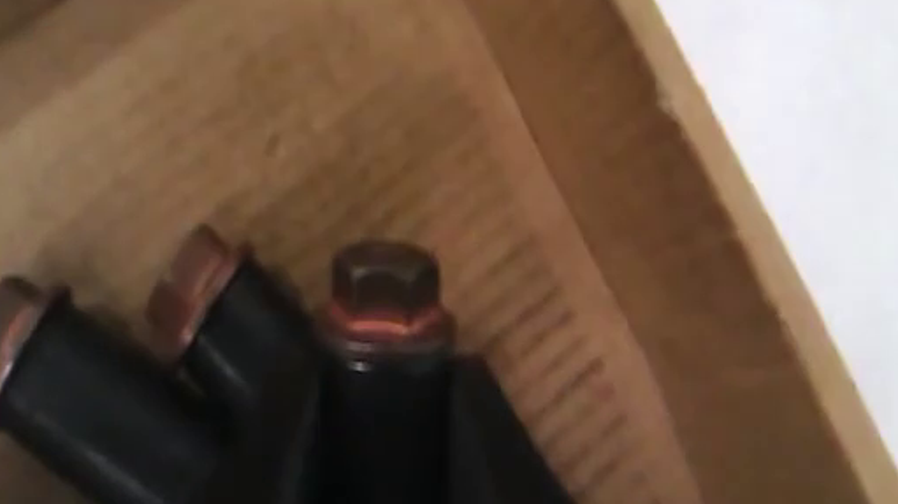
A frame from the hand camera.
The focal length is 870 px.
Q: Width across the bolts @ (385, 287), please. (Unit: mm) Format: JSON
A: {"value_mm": 14}
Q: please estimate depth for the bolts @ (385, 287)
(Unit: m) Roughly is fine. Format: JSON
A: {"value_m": 0.10}
